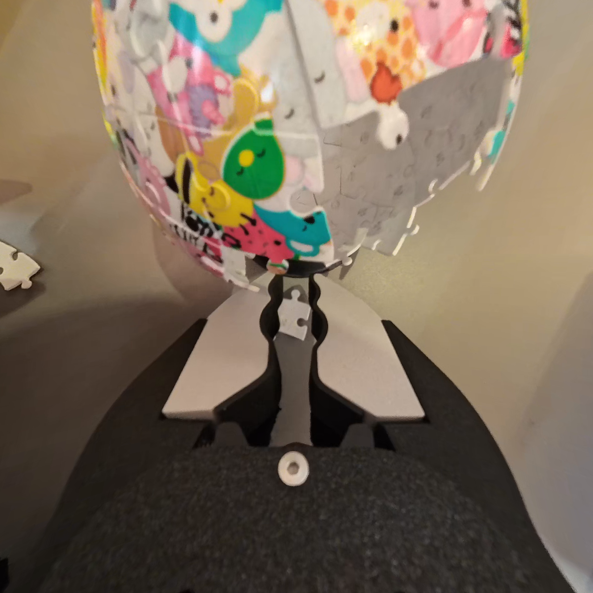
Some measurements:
**Question:** Which one is more distant from the lens: the ball at (256, 144) or the worktop at (481, 288)? Answer in JSON.
**Answer:** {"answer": "worktop"}

**Question:** Pixel (318, 469) is how far from the camera (m)? A rough figure will do. Answer in JSON.
**Answer:** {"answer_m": 0.05}

**Question:** Which lies at a shorter distance from the camera: pixel (221, 271) or pixel (505, 430)? Answer in JSON.
**Answer:** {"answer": "pixel (221, 271)"}

**Question:** Work out how far pixel (538, 358) is from the camera's viewpoint. Measure in m. A rough figure will do. Answer in JSON.
**Answer:** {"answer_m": 0.16}

**Question:** In terms of distance to the camera, which is greater: pixel (453, 385) or pixel (245, 290)? Answer in JSON.
**Answer:** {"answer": "pixel (245, 290)"}

**Question:** In three-dimensional space, how far apart are pixel (221, 271) and the ball at (256, 144) (m)? A rough figure will do. Answer in JSON.
**Answer:** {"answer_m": 0.04}

